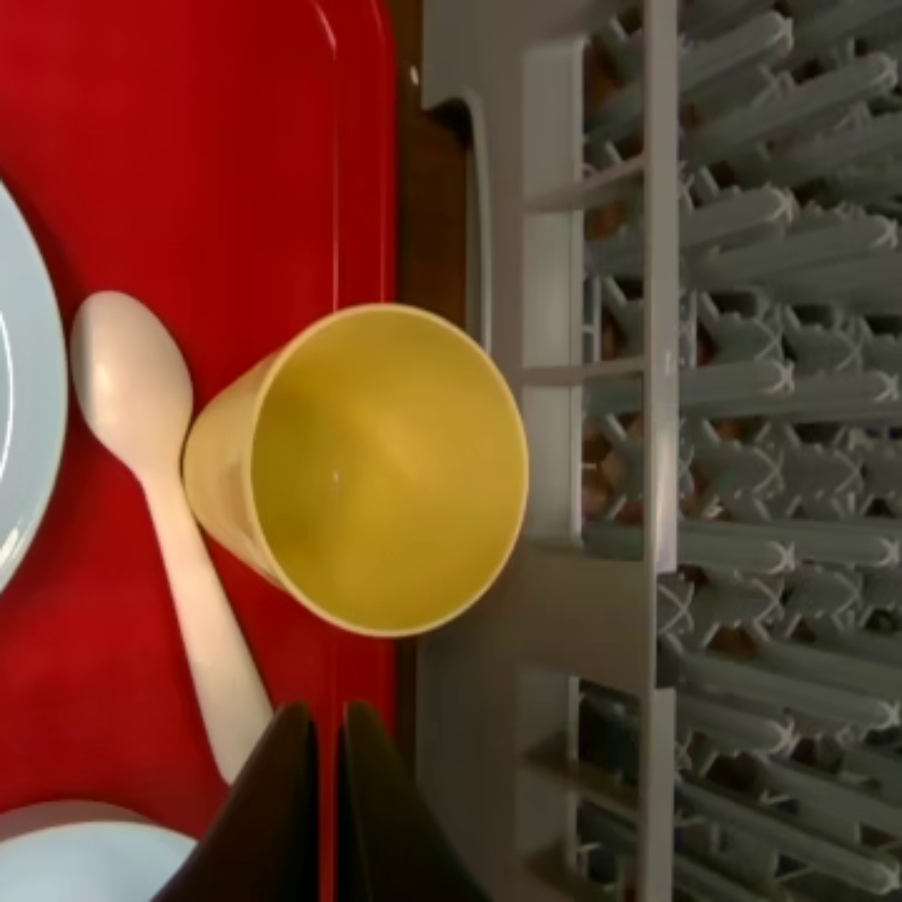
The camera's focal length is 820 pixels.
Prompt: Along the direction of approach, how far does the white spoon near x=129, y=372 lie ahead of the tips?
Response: 15.0 cm along the approach axis.

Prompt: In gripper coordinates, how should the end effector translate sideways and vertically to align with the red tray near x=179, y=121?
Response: To line the gripper up with the red tray near x=179, y=121 in its own frame, it should move 4.8 cm to the left and 5.4 cm up.

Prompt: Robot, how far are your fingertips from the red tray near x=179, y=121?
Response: Roughly 21.4 cm.

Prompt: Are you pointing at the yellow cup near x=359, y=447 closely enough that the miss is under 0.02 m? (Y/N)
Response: N

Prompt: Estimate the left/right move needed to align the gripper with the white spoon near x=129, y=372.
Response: 5.9 cm to the left to line up with the white spoon near x=129, y=372.

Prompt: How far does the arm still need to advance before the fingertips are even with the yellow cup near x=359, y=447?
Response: About 15.9 cm.

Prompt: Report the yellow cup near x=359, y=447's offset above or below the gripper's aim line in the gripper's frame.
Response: The TCP, moving up or down in the tool frame to center on the yellow cup near x=359, y=447, needs to go 3.8 cm down.

